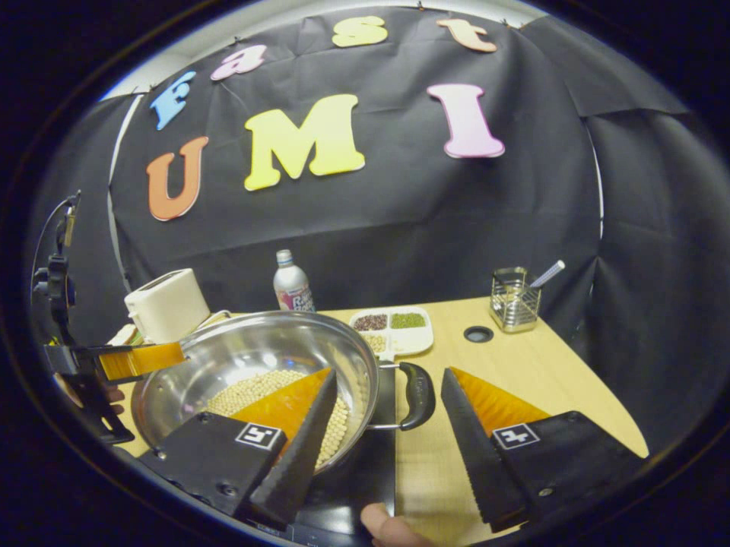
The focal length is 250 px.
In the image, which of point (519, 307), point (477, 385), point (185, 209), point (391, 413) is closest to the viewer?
point (477, 385)

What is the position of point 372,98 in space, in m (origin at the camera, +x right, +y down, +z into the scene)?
(0.004, -0.562, 0.514)

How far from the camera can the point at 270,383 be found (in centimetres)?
26.3

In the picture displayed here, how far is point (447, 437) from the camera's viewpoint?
7.50 inches

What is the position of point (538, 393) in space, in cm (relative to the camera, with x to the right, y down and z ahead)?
(21.5, 17.4, 21.1)

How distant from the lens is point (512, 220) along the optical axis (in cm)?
54.5

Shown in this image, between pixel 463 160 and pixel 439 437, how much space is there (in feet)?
2.123

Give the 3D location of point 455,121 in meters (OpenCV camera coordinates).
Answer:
(0.222, -0.456, 0.483)

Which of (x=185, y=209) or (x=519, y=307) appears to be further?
(x=185, y=209)

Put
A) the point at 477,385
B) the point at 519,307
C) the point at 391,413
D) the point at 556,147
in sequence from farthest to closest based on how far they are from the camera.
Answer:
1. the point at 556,147
2. the point at 519,307
3. the point at 391,413
4. the point at 477,385

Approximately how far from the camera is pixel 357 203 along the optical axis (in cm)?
61.1

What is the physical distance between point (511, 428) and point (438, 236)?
584mm

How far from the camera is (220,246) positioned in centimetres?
69.0

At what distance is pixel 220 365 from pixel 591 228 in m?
0.957

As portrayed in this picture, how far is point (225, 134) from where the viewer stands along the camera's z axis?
580mm

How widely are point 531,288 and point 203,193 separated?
0.932 m

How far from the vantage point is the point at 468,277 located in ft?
2.033

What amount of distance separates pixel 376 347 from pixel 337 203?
0.428 m

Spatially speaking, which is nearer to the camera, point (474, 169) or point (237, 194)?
point (474, 169)

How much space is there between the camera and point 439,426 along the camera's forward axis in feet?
0.687

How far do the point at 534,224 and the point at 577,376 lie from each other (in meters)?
0.484

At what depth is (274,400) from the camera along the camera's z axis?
10.3cm

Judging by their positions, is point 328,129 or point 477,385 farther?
point 328,129
